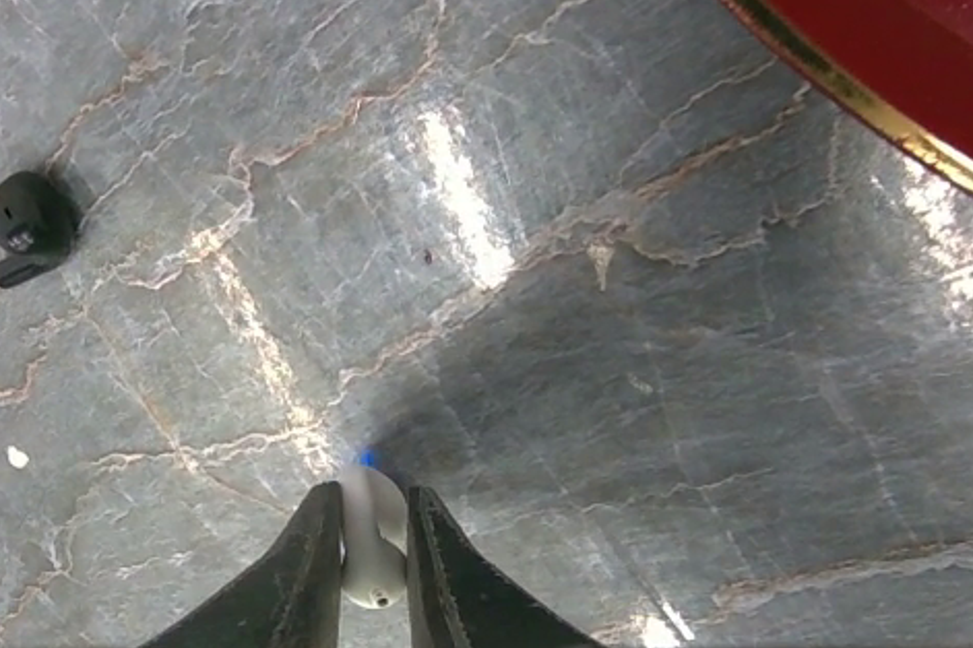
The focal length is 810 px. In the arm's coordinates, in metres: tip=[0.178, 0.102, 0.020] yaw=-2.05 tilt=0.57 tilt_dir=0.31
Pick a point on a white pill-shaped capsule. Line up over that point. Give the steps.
White pill-shaped capsule: at (374, 502)
Going straight down, the gripper lands at: (376, 502)
Error right in the image ≈ 0.000 m
Error up in the image ≈ 0.000 m
Image right, in the arm's axes = (cos(yaw), sin(yaw)) = (cos(-2.05), sin(-2.05)) = (-0.461, -0.887)
Image up, in the arm's axes = (-sin(yaw), cos(yaw)) = (0.887, -0.461)
Move = error right × image right + error up × image up = 0.000 × (-0.461, -0.887) + 0.000 × (0.887, -0.461) = (0.000, 0.000) m
Target = tip + move = (0.178, 0.102) + (0.000, 0.000) = (0.178, 0.102) m
Length of the move = √(0.000² + 0.000²) = 0.000 m
Already lined up (within 0.02 m)? 0.000 < 0.02, so yes
